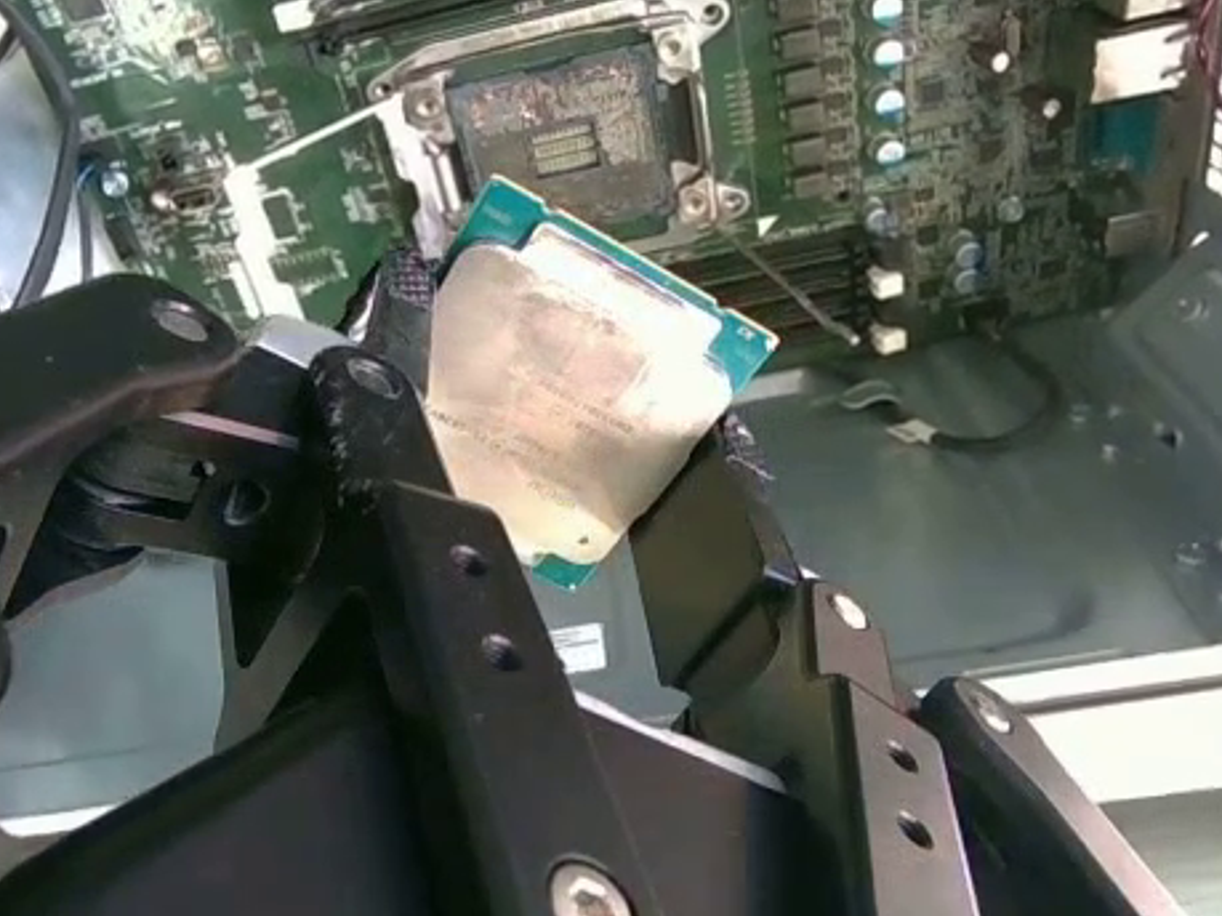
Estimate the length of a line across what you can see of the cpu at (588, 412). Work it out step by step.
True span: about 4.0 cm
Edges: (433, 319), (680, 467)
Span in pixels = sqrt((680 - 433)^2 + (467 - 319)^2) = 288 px
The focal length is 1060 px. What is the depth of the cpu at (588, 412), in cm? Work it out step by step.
Depth = focal length * true span / span in pixels = 1060 * 4.0 / 288 = 14.7 cm
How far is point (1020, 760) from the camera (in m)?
0.104
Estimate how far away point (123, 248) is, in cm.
32.8
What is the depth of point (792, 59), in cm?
29.4
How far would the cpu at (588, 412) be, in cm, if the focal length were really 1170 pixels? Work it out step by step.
Depth = focal length * true span / span in pixels = 1170 * 4.0 / 288 = 16.2 cm
